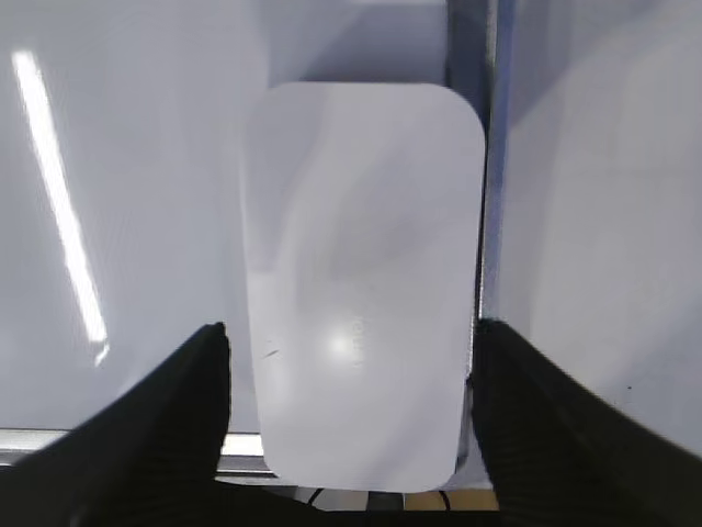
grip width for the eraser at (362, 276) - 0.06 meters
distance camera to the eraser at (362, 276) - 0.15 meters
